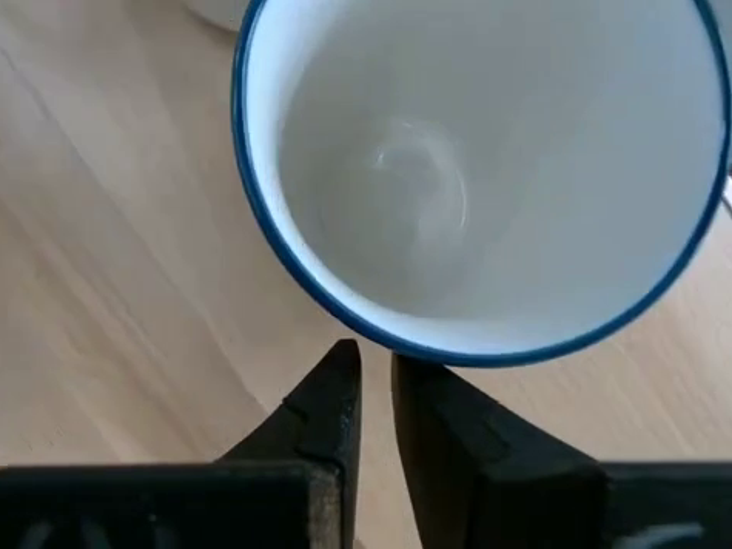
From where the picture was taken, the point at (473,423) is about 2.8 in away.
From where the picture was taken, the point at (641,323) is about 8.1 in away.
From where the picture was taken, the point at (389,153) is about 6.9 in away.
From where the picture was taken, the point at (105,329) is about 8.6 in away.
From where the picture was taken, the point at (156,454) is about 8.7 in away.
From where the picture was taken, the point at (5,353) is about 8.4 in away.
